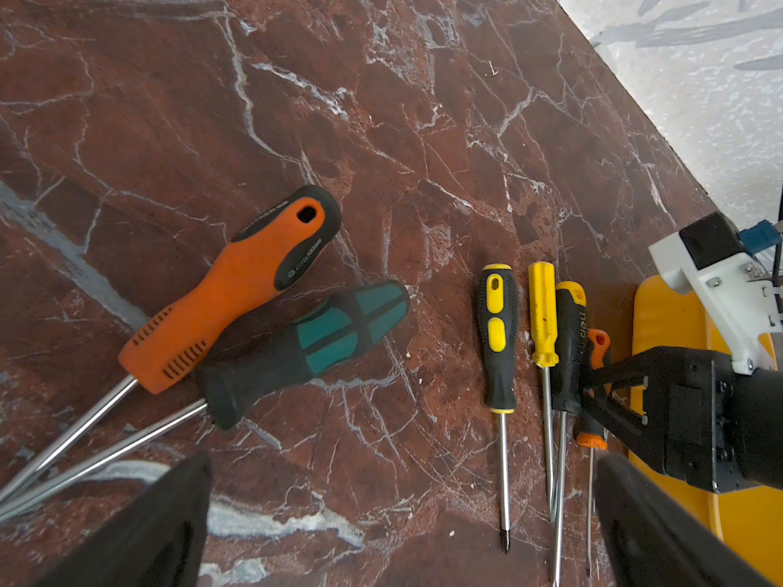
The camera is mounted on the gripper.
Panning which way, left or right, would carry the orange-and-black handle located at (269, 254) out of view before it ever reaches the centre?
right
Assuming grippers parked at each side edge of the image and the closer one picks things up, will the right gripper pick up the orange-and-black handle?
no
